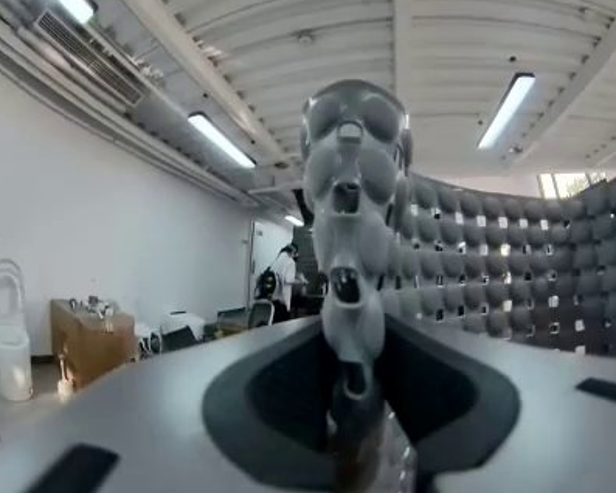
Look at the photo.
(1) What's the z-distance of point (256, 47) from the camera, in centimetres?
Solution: Roughly 145.6cm
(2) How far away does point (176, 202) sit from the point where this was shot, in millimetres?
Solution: Roughly 3316mm
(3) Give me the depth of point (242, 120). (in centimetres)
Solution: Roughly 221.2cm
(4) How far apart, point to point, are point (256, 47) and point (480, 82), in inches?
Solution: Roughly 79.8in
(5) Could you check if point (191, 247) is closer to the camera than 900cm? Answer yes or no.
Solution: Yes
